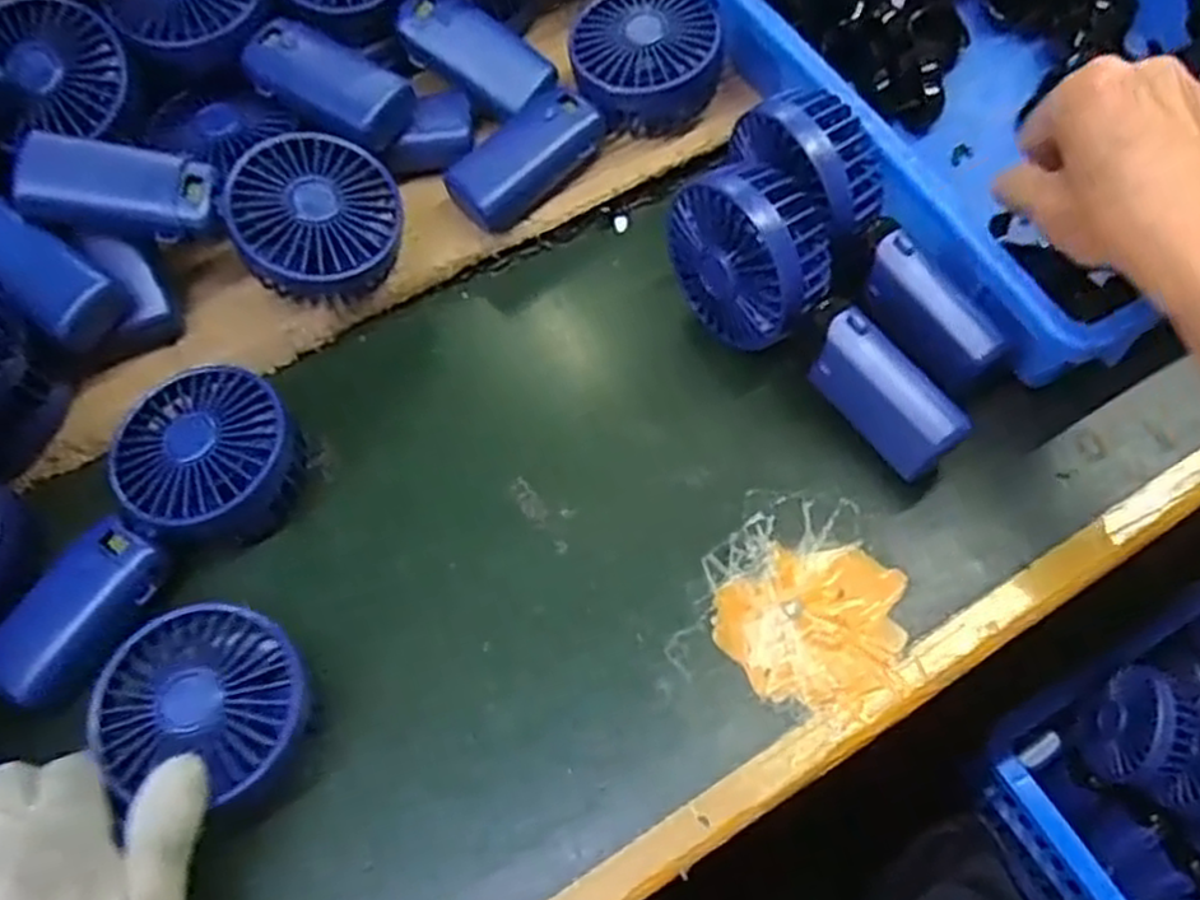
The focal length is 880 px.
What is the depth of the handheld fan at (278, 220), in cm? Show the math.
Edge pixels: (18, 208), (404, 210)
Real span ~ 20.3 cm
Span in pixels = sqrt((404 - 18)**2 + (210 - 208)**2) = 386 px
Distance from the camera = focal length * real span / span in pixels = 880 * 20.3 / 386 = 46.3 cm
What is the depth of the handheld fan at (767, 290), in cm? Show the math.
Edge pixels: (697, 177), (914, 483)
Real span ~ 18.8 cm
Span in pixels = sqrt((914 - 697)**2 + (483 - 177)**2) = 375 px
Distance from the camera = focal length * real span / span in pixels = 880 * 18.8 / 375 = 44.1 cm
